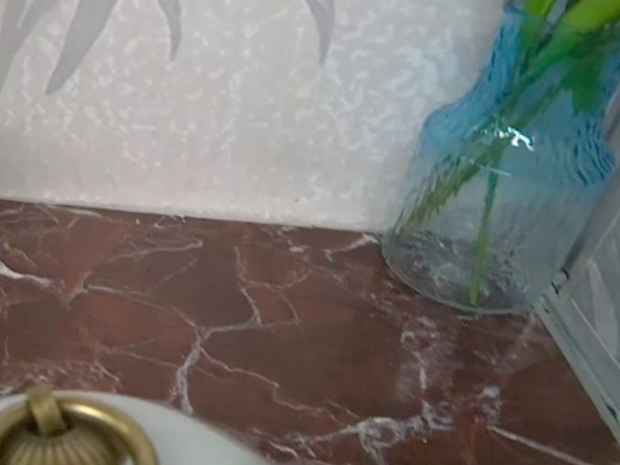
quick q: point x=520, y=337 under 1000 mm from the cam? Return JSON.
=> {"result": true}
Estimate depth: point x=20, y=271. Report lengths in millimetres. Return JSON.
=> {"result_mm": 471}
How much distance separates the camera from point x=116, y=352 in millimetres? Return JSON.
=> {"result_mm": 429}
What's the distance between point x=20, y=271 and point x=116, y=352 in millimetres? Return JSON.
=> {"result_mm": 118}
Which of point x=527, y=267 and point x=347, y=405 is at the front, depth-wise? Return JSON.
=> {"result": "point x=347, y=405"}
